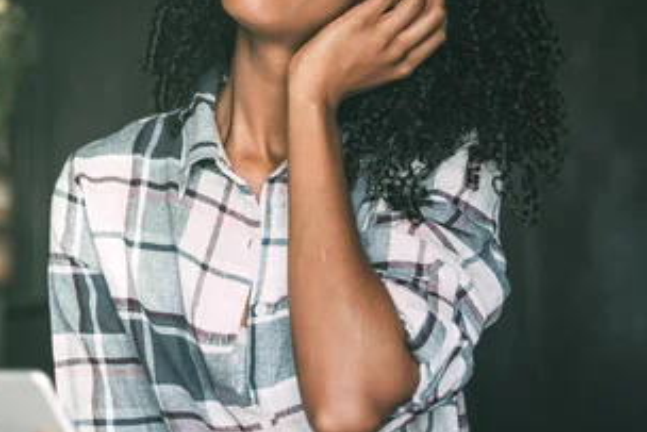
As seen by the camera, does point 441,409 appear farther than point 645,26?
No

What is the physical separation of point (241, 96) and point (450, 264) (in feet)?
1.15

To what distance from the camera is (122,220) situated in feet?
5.47

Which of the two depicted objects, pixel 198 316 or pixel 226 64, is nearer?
pixel 198 316

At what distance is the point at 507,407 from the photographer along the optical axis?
402 centimetres

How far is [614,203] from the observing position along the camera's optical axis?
401 cm

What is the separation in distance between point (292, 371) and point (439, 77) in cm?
47

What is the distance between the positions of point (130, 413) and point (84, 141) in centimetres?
260

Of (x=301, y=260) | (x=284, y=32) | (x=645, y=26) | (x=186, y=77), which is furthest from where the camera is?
(x=645, y=26)

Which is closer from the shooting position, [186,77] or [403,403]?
[403,403]

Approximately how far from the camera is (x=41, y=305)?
11.1 ft

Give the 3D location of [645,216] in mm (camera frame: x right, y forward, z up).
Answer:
(873, 4005, 0)

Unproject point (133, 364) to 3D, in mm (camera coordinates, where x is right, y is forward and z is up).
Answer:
(-212, 1649, -166)

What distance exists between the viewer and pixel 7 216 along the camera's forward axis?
11.7ft

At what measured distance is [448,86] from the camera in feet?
6.04

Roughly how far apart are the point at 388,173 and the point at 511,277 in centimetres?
236

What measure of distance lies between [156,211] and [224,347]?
19 centimetres

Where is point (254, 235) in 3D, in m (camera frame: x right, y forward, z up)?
(-0.08, 1.65, -0.02)

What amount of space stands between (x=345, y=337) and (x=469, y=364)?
0.67 ft

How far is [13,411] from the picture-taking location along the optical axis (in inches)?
44.0

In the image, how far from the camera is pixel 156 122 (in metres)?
1.78

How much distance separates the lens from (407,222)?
163cm

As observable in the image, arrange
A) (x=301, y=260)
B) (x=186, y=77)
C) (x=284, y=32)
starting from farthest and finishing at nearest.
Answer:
(x=186, y=77) > (x=284, y=32) > (x=301, y=260)
